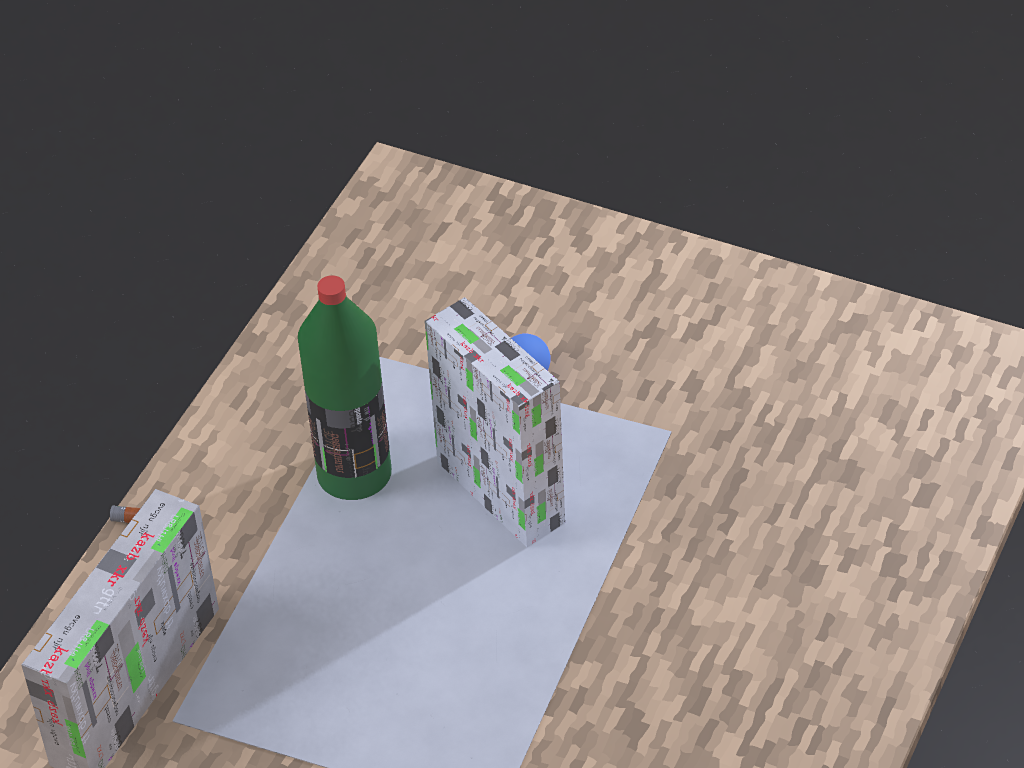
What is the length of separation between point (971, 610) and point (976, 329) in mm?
430

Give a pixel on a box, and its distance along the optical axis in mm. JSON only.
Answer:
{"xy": [122, 634], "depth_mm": 2947}

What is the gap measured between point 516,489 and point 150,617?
1.426ft

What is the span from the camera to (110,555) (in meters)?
2.975

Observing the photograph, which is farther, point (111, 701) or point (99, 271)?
point (99, 271)

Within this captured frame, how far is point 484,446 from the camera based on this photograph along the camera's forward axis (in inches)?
123.83

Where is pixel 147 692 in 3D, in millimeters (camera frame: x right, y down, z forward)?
(-396, 335, 3049)

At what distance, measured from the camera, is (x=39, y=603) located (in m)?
4.159

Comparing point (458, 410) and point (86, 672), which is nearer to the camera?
point (86, 672)

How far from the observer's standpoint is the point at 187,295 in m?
4.579

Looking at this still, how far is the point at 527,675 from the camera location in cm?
307.1

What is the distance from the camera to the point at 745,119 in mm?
4812

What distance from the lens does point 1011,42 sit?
4919 mm

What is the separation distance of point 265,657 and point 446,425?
0.339 meters

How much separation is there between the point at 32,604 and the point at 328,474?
1.078 metres

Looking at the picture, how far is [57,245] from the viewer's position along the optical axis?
15.323ft

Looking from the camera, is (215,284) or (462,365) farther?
(215,284)

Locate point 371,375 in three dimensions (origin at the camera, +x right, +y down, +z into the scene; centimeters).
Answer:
(-15.6, -0.9, 312.0)
